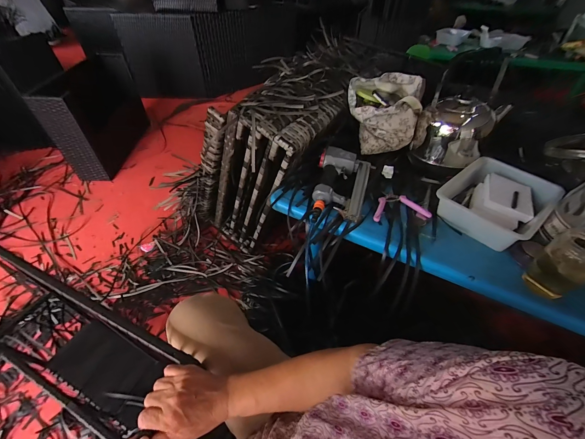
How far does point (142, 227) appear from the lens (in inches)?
52.50

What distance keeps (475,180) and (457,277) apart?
378 mm

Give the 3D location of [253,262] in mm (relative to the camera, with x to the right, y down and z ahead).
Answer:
(-181, 199, 1193)

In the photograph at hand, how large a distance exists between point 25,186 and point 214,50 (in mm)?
1777

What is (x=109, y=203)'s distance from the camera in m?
1.470

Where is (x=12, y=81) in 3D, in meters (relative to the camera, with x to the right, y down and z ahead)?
(-1.689, -0.835, 1.564)

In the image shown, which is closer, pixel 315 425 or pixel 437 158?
pixel 315 425

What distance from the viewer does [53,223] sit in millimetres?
1358

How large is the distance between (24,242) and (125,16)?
1.903 m

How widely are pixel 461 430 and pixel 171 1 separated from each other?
2987mm

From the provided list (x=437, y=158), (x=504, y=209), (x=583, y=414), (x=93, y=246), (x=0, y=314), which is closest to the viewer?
(x=583, y=414)

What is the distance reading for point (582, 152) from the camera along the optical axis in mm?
497

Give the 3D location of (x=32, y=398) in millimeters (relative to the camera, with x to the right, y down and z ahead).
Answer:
(-829, 569, 824)

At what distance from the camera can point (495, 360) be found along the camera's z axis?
0.584 feet

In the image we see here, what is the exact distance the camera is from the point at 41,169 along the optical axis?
66.08 inches

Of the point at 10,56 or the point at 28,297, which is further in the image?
the point at 10,56

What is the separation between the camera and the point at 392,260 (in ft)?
2.068

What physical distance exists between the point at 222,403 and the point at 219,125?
28.92 inches

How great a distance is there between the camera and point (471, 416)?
0.167 metres

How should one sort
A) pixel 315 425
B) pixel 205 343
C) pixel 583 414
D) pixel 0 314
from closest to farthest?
pixel 583 414, pixel 315 425, pixel 205 343, pixel 0 314

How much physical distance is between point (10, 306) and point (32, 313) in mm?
133

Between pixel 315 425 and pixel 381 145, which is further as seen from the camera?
pixel 381 145

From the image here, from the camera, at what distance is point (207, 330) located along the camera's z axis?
1.575ft
